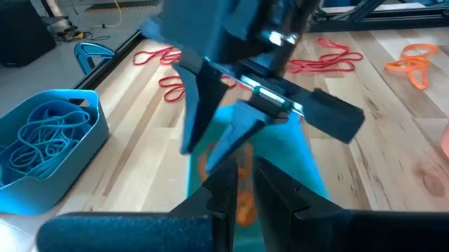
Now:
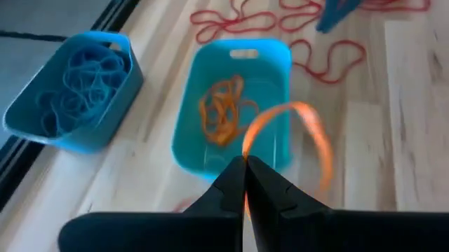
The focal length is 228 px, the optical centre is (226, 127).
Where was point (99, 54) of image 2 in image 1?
[63, 110]
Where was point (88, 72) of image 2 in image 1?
[49, 126]
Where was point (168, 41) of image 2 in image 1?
[137, 101]
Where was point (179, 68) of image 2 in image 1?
[148, 122]
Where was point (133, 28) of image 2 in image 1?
[103, 92]
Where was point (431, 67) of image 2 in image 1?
[370, 108]
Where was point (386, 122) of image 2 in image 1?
[347, 153]
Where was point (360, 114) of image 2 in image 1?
[323, 148]
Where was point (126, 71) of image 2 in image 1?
[91, 124]
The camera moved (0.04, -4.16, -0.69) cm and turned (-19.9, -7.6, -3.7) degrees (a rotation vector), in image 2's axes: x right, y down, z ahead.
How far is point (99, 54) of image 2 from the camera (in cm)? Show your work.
Match in image 1: (63, 110)
Lens distortion: small
Corrected for the turn = (63, 110) rotated by (19.9, 7.6, 3.7) degrees = (96, 20)
Parallax in y = 20 - 54 = -34 px
Pixels from centre = 20 - 127 = -107 px
Depth = (focal length × move down - pixels from centre × move ahead) / parallax = (228 × (-4.16) - (-107) × (-0.69)) / (-34) = (-948.48 - 73.83) / (-34) = -1022.31 / (-34) = 30.1 cm
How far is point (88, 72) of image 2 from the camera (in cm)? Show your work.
Match in image 1: (49, 126)
Lens distortion: small
Corrected for the turn = (49, 126) rotated by (19.9, 7.6, 3.7) degrees = (86, 37)
Parallax in y = 37 - 72 = -35 px
Pixels from centre = 37 - 127 = -90 px
Depth = (focal length × move down - pixels from centre × move ahead) / parallax = (228 × (-4.16) - (-90) × (-0.69)) / (-35) = (-948.48 - 62.1) / (-35) = -1010.58 / (-35) = 28.9 cm
